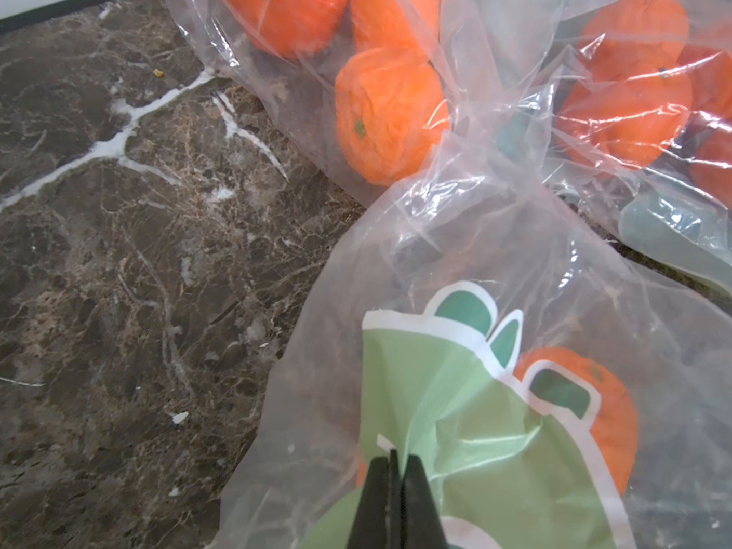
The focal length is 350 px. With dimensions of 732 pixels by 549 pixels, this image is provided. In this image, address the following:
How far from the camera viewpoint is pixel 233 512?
17.4 centimetres

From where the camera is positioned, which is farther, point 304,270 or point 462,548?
point 304,270

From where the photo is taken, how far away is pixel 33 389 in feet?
0.593

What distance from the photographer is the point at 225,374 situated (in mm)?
191

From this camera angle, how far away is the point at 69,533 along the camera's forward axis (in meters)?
0.167

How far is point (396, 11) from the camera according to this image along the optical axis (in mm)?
187

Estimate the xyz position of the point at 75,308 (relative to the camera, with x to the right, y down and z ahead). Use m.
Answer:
(-0.148, 0.016, 0.192)

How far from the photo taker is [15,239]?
0.199 m

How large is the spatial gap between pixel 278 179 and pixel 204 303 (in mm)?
82

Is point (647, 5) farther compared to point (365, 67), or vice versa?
point (647, 5)

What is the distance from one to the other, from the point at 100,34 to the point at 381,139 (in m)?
0.203

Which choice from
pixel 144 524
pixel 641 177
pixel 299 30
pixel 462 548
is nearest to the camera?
pixel 462 548

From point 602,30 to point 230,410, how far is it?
0.950ft

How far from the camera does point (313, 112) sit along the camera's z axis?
0.779 ft

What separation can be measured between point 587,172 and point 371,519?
237 millimetres

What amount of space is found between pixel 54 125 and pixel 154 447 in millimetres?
182

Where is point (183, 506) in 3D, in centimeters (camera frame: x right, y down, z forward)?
(-8.6, 10.3, 17.3)

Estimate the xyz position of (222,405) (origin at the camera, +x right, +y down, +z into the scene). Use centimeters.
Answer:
(-7.3, 6.3, 18.7)

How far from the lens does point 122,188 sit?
8.36 inches

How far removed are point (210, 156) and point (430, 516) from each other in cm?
21.9

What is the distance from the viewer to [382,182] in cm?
19.4

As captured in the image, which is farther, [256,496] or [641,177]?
[641,177]

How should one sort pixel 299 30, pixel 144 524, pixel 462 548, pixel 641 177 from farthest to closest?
pixel 641 177 → pixel 299 30 → pixel 144 524 → pixel 462 548
